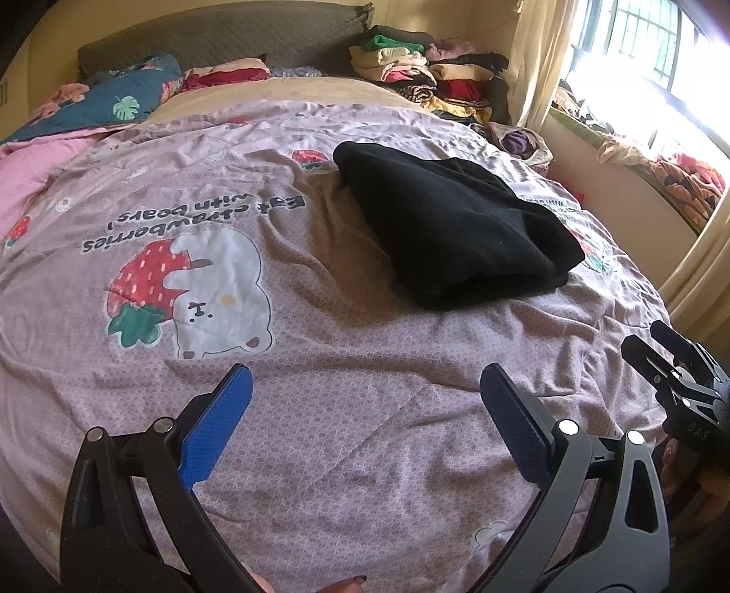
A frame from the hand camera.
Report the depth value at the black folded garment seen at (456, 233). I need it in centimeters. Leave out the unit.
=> 18.8
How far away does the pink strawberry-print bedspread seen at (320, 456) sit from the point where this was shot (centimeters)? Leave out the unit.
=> 12.9
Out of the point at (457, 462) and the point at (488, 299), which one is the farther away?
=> point at (488, 299)
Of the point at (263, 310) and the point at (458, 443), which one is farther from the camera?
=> point at (263, 310)
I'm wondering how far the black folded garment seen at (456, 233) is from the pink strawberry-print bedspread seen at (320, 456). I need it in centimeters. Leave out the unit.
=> 16.7
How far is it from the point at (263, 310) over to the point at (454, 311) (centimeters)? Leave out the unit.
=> 14.2
